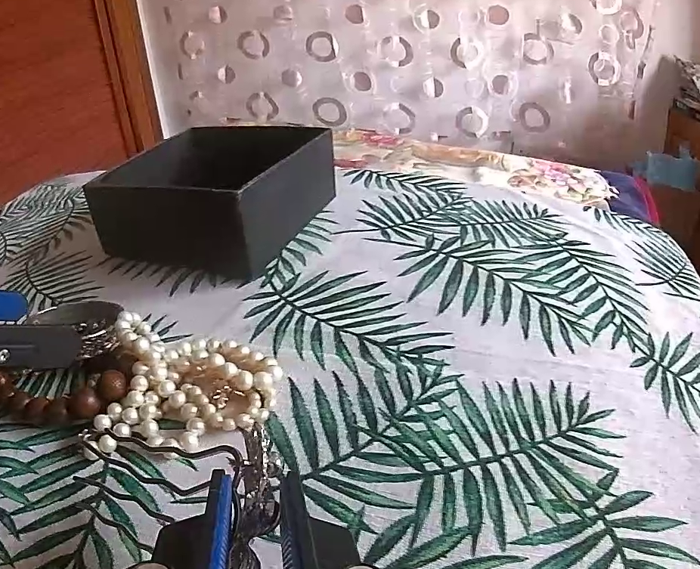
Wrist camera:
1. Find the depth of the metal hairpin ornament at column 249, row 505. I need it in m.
The camera is 0.121 meters from the metal hairpin ornament at column 249, row 505.
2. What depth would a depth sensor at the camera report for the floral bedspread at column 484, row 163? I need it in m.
It's 1.292 meters away.
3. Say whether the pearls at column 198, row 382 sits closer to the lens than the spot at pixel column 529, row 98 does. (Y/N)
Y.
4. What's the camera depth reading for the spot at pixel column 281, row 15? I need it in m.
About 1.876 meters from the camera.
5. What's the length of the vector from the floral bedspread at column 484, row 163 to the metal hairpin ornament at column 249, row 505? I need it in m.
1.316 meters or so.
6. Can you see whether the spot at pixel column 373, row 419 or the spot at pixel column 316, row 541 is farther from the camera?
The spot at pixel column 373, row 419 is further.
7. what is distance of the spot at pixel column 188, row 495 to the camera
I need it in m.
Roughly 0.148 meters.
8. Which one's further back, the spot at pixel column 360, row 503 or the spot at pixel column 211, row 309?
Farther: the spot at pixel column 211, row 309
